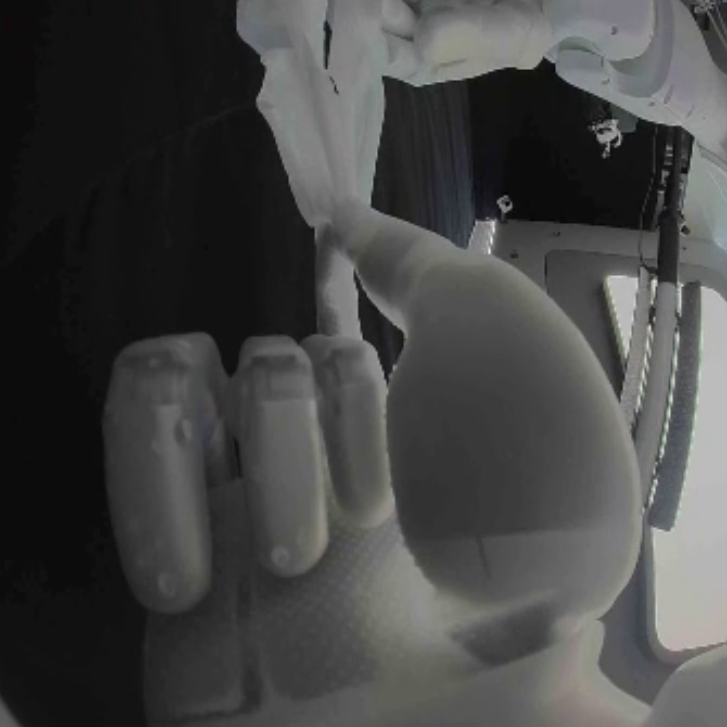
Q: Roughly how far is the point at (610, 244) from the point at (417, 135) in the actual scene? Roughly is fine.
A: 2.15 m
Q: Which one is more distant from the lens: the point at (170, 74) or the point at (467, 146)?
A: the point at (467, 146)
Q: Pick the farther one: the point at (272, 198) or the point at (391, 172).
A: the point at (391, 172)
Q: camera to the point at (174, 304) distance pls
Roughly is fine.
A: 0.41 m
Q: How far away from the viewer does the point at (417, 135) sit? Roughly is fine.
A: 1.17 m
Q: How far away from the viewer does the point at (610, 244) sit? Roughly is fine.
A: 1.95 m
